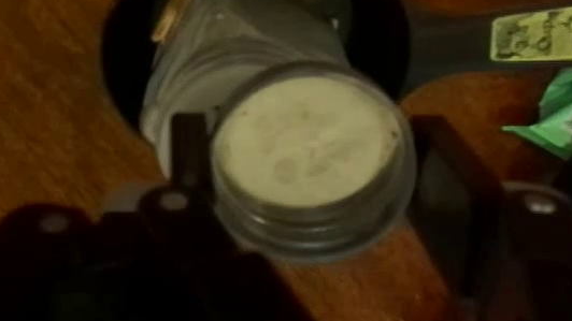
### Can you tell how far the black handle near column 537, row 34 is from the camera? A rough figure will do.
Around 24 centimeters.

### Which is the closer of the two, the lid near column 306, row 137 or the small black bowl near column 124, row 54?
The lid, by the look of it.

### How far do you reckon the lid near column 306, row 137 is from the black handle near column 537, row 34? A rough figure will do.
It comes to 11 centimeters.

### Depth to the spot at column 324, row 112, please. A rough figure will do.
That's 17 centimeters.

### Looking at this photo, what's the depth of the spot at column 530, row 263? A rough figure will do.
Roughly 11 centimeters.

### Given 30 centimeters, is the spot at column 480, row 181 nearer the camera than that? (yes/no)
Yes

